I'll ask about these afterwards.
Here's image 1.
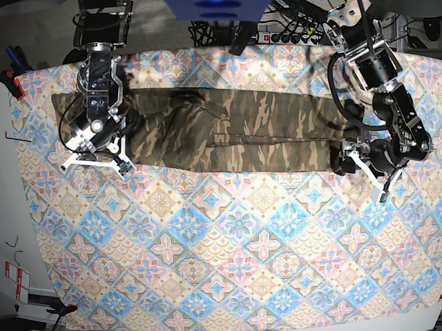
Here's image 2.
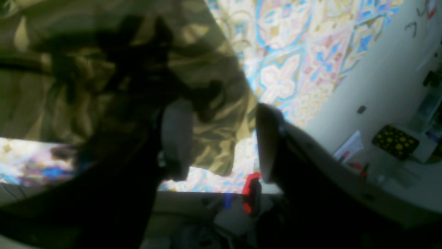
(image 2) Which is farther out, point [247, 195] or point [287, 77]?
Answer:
point [247, 195]
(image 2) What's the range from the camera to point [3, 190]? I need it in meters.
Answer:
0.177
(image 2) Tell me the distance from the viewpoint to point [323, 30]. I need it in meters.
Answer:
0.261
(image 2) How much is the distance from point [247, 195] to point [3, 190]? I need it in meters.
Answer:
0.347
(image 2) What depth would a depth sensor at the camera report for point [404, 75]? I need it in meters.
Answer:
0.490
